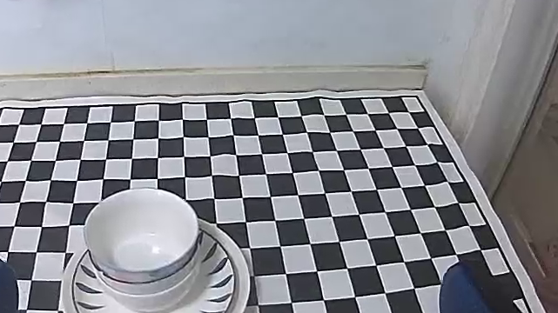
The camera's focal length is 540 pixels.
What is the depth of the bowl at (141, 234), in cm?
54.5
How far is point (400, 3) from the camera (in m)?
0.828
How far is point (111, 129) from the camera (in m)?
0.824
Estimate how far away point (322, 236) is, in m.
0.659
